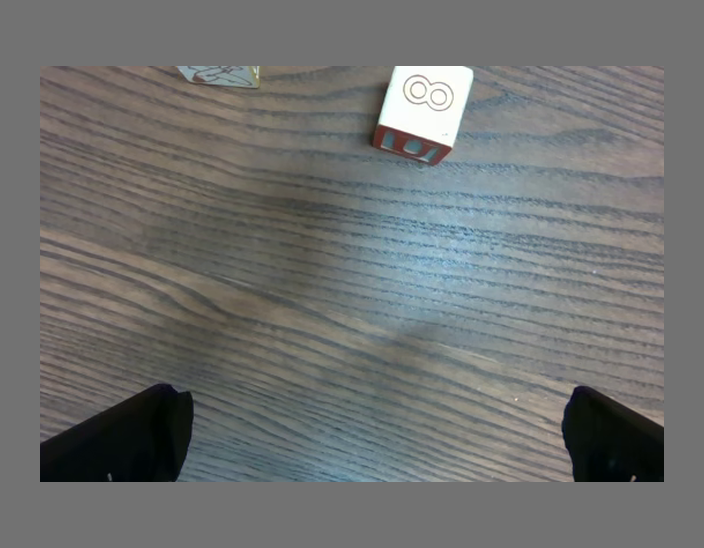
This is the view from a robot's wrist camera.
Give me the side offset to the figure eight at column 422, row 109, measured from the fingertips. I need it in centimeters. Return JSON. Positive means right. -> {"right_cm": 2.3}
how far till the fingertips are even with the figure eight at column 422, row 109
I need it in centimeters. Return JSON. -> {"answer_cm": 8.1}
